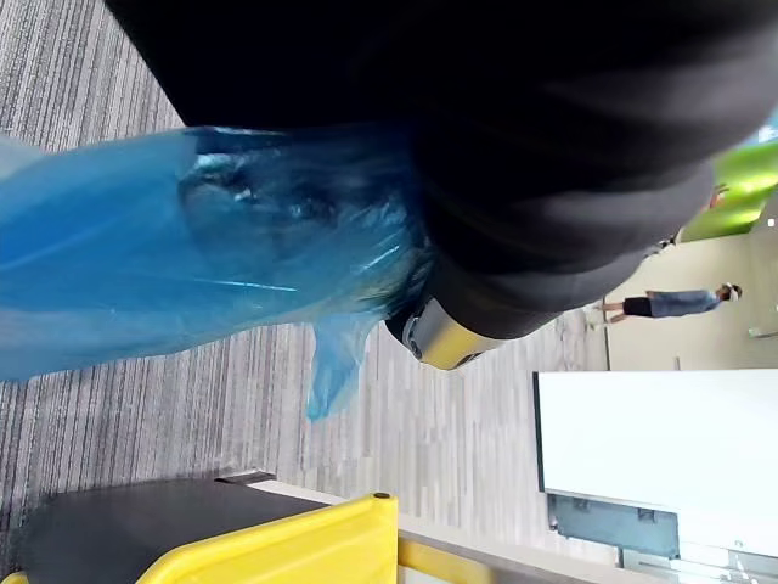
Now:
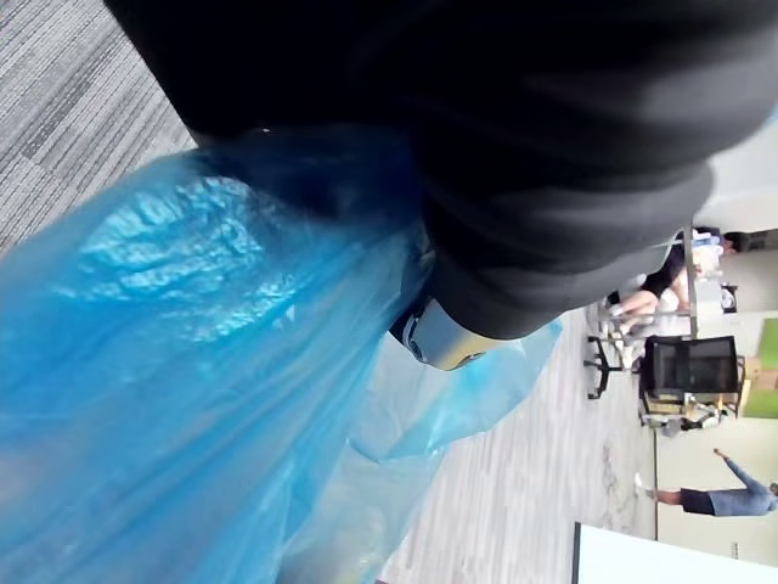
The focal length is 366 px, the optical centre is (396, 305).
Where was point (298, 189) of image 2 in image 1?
moved
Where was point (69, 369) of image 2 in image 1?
out of view
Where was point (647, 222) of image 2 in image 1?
on the gripper
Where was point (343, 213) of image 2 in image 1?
moved
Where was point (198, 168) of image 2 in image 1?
moved
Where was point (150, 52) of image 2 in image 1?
on the gripper
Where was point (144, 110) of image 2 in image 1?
out of view
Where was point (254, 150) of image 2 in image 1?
moved
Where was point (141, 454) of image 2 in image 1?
out of view
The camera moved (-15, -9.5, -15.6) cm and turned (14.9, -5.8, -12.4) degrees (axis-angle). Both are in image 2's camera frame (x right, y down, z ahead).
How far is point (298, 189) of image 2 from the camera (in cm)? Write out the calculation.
Same point in image 1: it moved, so can't triangulate
Depth ≈ 8.7 cm
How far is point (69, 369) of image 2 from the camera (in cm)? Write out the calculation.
Same point in image 1: out of view, so can't triangulate
Depth ≈ 9.2 cm
